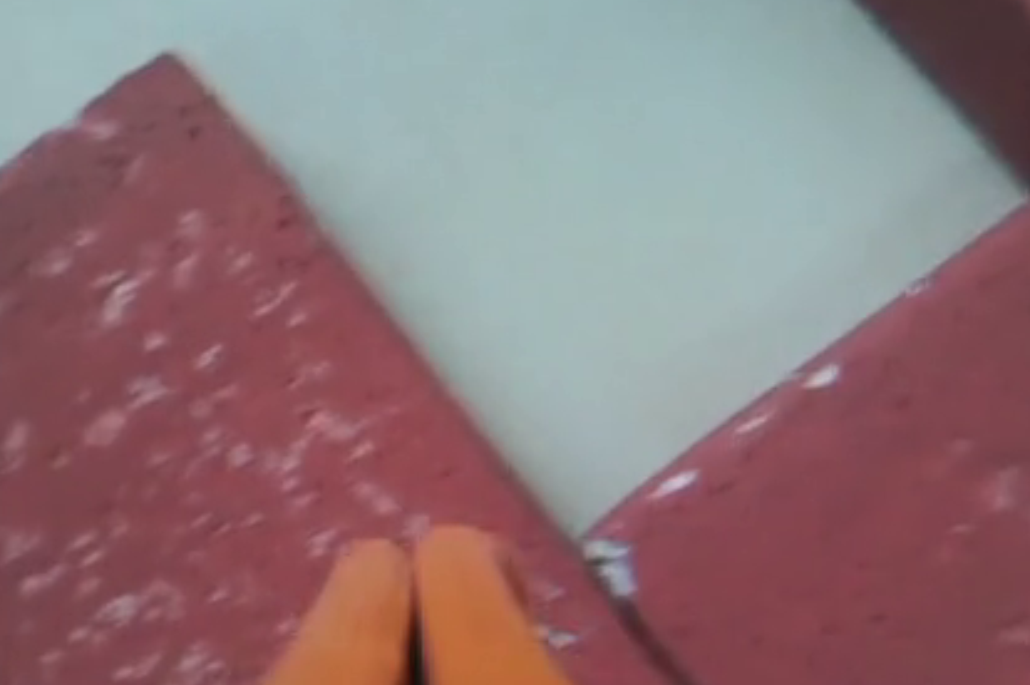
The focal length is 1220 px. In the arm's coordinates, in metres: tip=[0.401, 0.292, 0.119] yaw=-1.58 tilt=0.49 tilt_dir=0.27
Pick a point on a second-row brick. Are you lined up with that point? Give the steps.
Second-row brick: pixel (979, 606)
Spot straight below the gripper: (485, 553)
Gap right in the image ≈ 0.078 m
Gap up in the image ≈ -0.005 m
Image right, in the arm's axes = (cos(yaw), sin(yaw)) = (cos(-1.58), sin(-1.58)) = (-0.009, -1.000)
Image up, in the arm's axes = (-sin(yaw), cos(yaw)) = (1.000, -0.009)
Move = gap right × image right + gap up × image up = 0.078 × (-0.009, -1.000) + (-0.005) × (1.000, -0.009) = (-0.006, -0.078) m
New position = tip + move = (0.401, 0.292) + (-0.006, -0.078) = (0.395, 0.214) m
Length of the move = √((-0.006)² + (-0.078)²) = 0.078 m
Lined up (within 0.02 m)? 0.078 ≥ 0.02, so no
